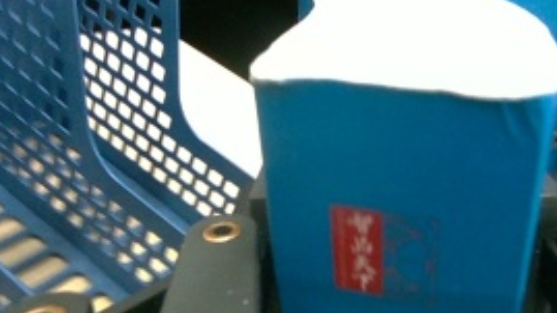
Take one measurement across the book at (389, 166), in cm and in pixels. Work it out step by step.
Real span ~ 4.0 cm
Endpoints: (264, 166), (547, 166)
Apparent span = 547 - 264 = 283 px
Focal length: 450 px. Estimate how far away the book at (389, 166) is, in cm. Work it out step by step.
Depth = focal length * real span / apparent span = 450 * 4.0 / 283 = 6.4 cm
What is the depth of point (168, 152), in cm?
37.5
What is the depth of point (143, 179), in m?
0.392
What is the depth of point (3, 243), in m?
0.312
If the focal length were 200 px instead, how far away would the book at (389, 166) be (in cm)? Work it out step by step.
Depth = focal length * real span / apparent span = 200 * 4.0 / 283 = 2.8 cm
